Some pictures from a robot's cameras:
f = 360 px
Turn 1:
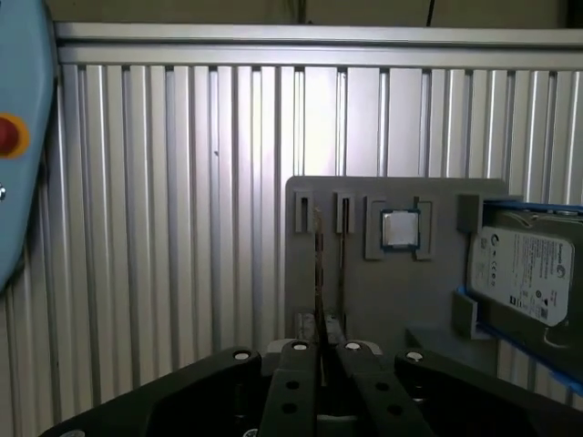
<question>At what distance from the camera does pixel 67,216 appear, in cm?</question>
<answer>roughly 33.6 cm</answer>
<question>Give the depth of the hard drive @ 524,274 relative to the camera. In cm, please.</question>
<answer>roughly 25.7 cm</answer>
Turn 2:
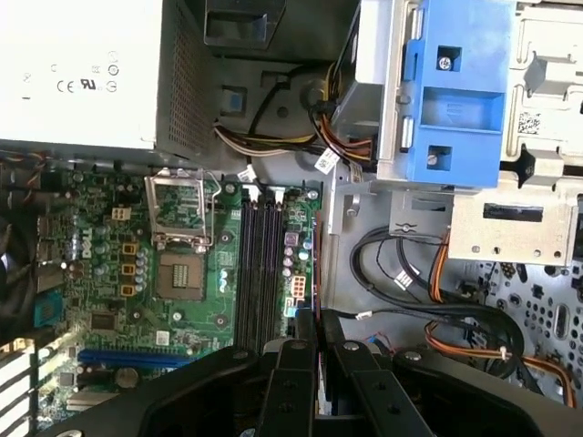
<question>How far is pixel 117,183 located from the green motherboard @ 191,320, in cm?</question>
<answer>roughly 13.7 cm</answer>
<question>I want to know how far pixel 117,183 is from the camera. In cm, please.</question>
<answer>roughly 31.3 cm</answer>
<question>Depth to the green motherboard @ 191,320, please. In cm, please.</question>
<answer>roughly 32.3 cm</answer>
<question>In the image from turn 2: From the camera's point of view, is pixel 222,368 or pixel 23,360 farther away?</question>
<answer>pixel 23,360</answer>
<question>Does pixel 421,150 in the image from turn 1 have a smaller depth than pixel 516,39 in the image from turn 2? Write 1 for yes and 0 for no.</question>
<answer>0</answer>
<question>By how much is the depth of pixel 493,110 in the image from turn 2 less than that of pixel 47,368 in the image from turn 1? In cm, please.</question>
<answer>18.6 cm</answer>
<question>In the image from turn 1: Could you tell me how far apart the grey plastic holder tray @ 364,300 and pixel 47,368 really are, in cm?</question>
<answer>roughly 31.6 cm</answer>
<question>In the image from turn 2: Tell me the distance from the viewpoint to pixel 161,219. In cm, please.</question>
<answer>roughly 31.5 cm</answer>
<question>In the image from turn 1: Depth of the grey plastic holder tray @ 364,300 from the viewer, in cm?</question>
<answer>roughly 33.9 cm</answer>
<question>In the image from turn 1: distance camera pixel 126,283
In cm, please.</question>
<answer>roughly 34.3 cm</answer>
